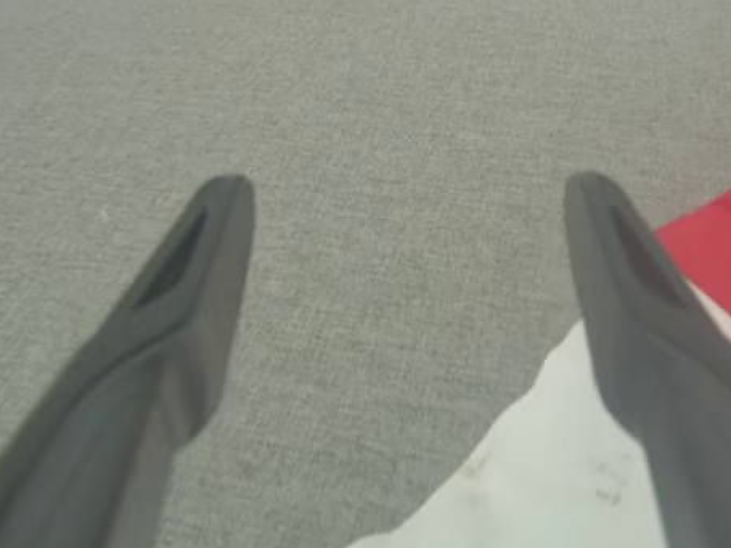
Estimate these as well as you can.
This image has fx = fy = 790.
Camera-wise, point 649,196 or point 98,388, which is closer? Point 98,388.
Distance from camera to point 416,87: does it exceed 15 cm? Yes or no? Yes.
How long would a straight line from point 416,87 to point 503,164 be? 6.0 cm.
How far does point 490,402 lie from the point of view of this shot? 20.2 cm.
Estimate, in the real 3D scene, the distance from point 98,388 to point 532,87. 25.1 cm.
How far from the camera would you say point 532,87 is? 29.6 cm.
